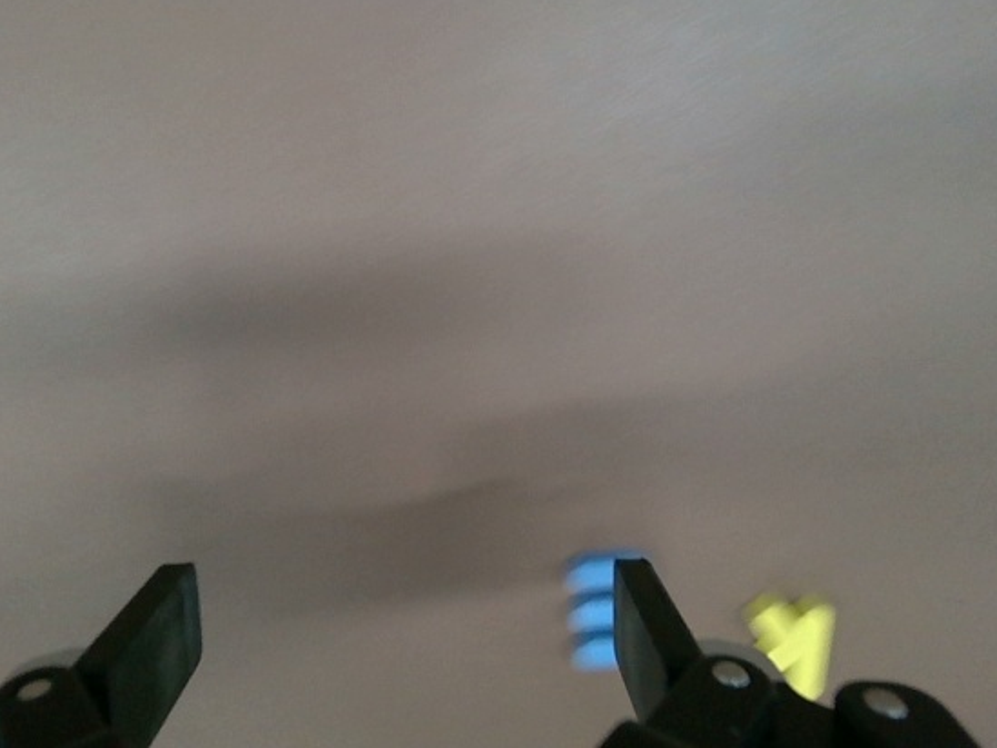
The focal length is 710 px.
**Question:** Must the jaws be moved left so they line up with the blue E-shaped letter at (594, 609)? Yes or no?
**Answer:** no

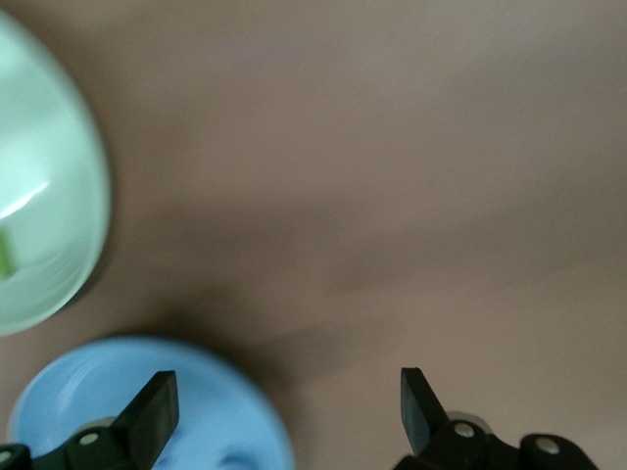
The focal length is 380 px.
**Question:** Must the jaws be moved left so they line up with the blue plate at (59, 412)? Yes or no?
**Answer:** yes

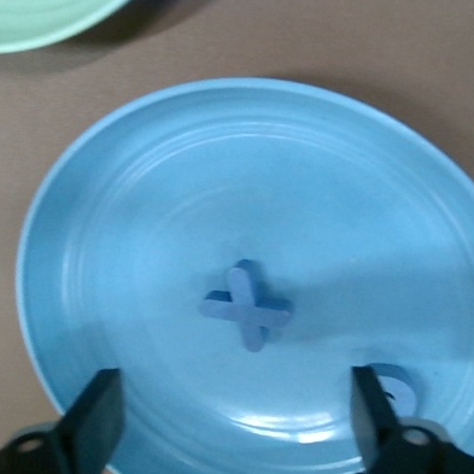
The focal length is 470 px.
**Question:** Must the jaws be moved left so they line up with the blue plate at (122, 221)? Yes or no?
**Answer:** yes

